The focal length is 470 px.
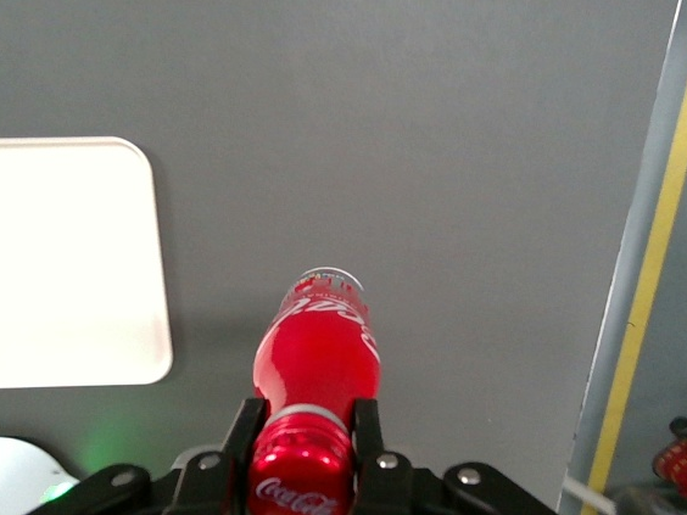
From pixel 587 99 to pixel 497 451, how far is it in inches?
16.43

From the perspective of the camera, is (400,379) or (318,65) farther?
(400,379)

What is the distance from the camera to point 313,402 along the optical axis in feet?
0.449

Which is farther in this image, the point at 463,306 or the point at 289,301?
the point at 463,306

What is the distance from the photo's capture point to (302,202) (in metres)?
0.492

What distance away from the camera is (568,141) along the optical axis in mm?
497

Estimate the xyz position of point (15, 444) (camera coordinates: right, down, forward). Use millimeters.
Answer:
(-378, 216, 523)

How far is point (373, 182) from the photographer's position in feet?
1.614

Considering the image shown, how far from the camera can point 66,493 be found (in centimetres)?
9.8

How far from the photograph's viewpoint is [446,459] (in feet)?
1.886

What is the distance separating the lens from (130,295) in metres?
0.498

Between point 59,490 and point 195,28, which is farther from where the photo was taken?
point 59,490

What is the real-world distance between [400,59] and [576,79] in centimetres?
18.4

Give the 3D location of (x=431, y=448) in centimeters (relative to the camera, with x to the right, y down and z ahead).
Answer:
(10.7, 23.4, 57.0)

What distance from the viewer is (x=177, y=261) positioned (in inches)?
19.52

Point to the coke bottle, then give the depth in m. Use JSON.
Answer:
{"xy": [316, 342], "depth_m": 0.164}

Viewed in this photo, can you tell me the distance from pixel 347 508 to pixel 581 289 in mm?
498

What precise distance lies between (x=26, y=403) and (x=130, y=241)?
0.232 meters
